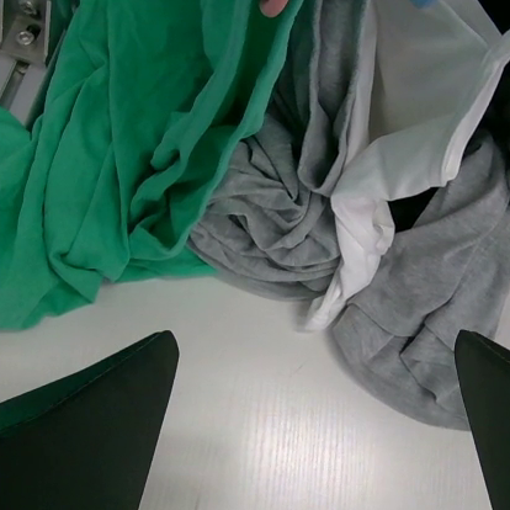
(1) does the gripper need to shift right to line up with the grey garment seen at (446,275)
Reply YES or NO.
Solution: YES
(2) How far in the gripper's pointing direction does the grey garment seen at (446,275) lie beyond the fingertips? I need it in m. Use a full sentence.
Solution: The forward offset of the grey garment seen at (446,275) from the gripper's fingertips along the gripper's pointing direction is 0.175 meters.
